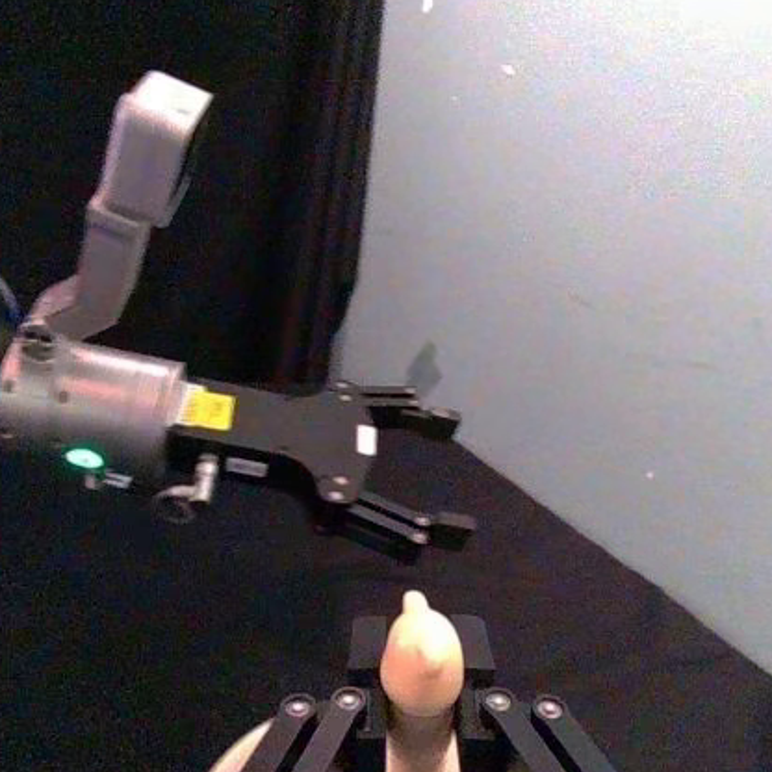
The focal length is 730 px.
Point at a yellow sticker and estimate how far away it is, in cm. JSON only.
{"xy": [205, 407], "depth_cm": 34.9}
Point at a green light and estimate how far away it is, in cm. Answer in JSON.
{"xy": [80, 457], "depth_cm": 33.5}
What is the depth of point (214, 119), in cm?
88.4
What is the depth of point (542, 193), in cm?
66.4
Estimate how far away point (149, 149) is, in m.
0.246
